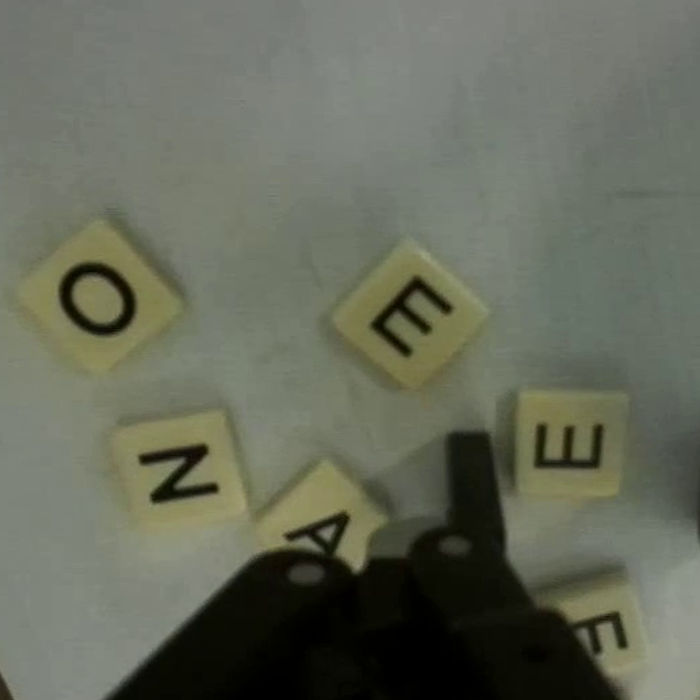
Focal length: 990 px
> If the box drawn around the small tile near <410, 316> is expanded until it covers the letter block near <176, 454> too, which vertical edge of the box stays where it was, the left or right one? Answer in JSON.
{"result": "right"}
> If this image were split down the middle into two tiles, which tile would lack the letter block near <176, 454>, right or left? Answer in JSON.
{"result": "right"}
